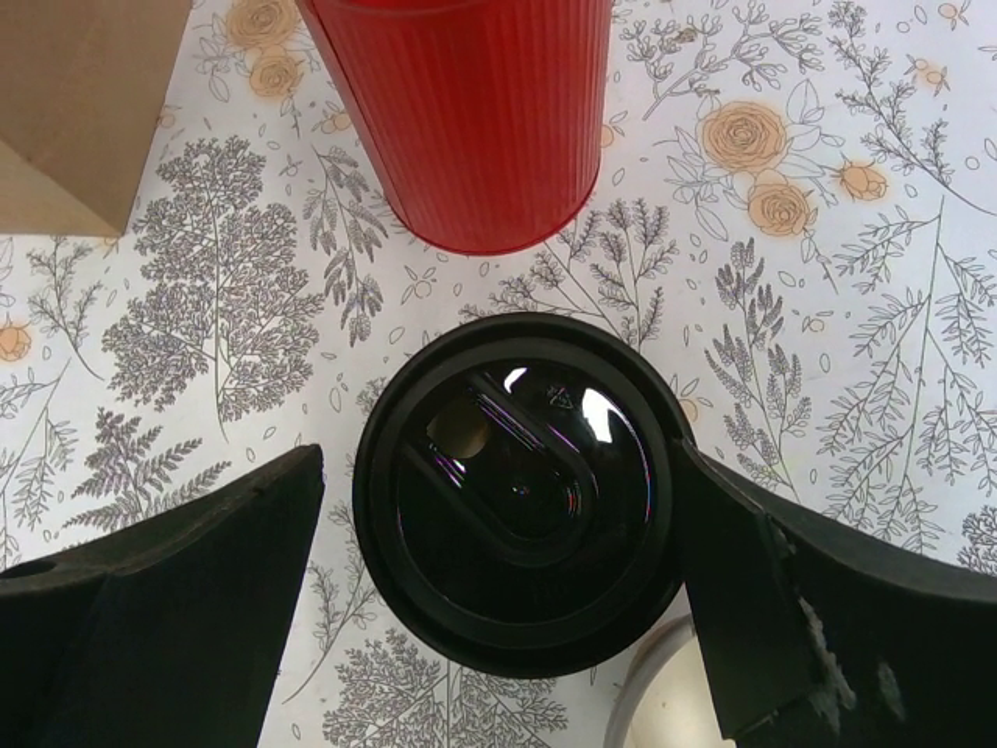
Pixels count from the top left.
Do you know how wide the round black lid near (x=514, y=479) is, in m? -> 0.077m
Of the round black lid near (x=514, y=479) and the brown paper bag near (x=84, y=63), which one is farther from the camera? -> The brown paper bag
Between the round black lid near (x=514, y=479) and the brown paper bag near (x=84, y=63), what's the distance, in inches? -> 10.9in
